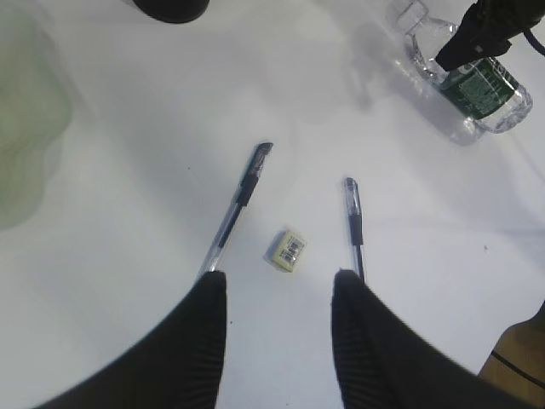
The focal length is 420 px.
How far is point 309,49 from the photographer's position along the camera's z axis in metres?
0.445

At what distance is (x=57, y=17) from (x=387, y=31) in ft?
1.135

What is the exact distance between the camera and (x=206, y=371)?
0.300 feet

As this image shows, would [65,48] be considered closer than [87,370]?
No

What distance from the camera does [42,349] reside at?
298mm

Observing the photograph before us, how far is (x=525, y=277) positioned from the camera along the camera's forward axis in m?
0.480

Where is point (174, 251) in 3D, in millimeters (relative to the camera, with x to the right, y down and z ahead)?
(-81, 51, 346)

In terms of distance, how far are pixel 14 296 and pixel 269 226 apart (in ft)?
0.662

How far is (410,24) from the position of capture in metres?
0.508

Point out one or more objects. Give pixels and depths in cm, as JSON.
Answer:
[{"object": "eraser", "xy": [289, 250], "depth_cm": 37.1}]

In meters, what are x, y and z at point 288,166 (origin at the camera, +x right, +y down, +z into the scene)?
(0.015, -0.023, 0.403)

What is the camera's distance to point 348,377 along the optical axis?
101 millimetres

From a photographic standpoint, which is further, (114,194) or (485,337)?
(485,337)

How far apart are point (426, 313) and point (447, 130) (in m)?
0.210

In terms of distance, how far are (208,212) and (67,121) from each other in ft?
0.439

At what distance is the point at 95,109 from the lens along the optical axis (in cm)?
35.0

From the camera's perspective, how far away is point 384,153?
17.65 inches

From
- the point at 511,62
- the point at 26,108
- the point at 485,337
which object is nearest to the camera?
the point at 26,108
